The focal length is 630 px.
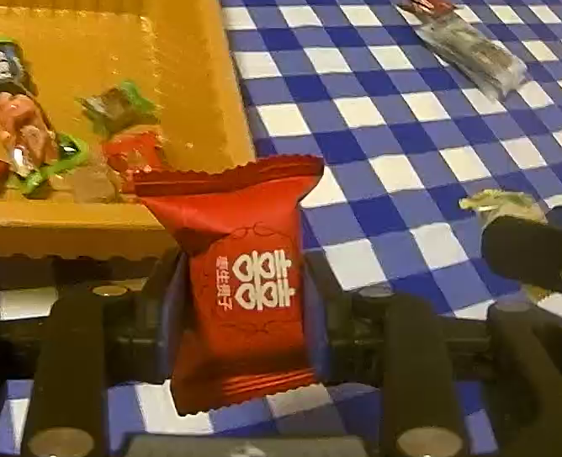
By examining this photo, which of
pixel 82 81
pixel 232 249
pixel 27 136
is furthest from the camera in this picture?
pixel 82 81

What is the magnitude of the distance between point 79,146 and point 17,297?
0.319ft

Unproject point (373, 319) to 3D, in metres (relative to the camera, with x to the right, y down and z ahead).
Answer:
(0.016, 0.016, 0.107)

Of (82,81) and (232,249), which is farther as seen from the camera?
(82,81)

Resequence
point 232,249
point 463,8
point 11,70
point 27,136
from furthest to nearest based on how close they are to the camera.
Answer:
point 463,8 → point 11,70 → point 27,136 → point 232,249

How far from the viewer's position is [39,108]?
1.072ft

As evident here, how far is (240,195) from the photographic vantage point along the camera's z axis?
0.149 metres

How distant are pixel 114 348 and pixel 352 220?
10.39 inches

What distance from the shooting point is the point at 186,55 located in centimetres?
35.5

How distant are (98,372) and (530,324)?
6.4cm

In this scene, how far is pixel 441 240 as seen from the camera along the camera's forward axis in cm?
35.7

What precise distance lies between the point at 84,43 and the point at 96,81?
4.1 cm

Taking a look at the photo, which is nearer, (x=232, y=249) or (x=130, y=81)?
(x=232, y=249)

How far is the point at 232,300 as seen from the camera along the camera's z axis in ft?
0.465

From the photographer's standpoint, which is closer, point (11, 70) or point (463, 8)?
point (11, 70)

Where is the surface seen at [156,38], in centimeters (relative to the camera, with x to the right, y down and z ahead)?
(-8.7, -13.2, 42.0)

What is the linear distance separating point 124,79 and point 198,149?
0.088 metres

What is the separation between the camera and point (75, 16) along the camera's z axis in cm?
41.8

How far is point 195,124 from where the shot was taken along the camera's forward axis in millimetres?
325

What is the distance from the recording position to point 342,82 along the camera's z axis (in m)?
0.429

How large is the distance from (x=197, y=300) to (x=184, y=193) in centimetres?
2.7

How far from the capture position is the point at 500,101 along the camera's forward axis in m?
0.457

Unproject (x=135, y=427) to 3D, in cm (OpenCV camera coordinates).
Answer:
(-6.0, 8.7, 25.4)
